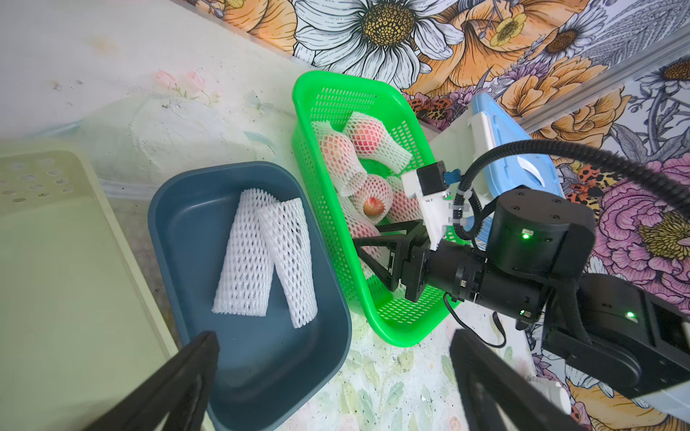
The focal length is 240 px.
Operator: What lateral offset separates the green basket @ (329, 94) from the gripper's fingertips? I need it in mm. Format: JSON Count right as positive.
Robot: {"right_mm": -13}
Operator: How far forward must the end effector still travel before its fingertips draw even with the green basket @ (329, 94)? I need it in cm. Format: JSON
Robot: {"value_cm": 36.5}
